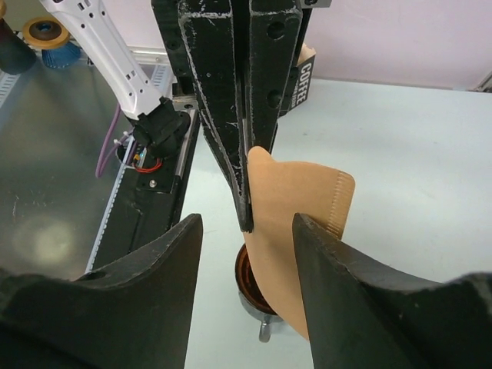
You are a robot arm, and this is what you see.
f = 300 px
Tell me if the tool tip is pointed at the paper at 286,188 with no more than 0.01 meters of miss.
Nope.
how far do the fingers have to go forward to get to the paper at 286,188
Around 1.2 centimeters forward.
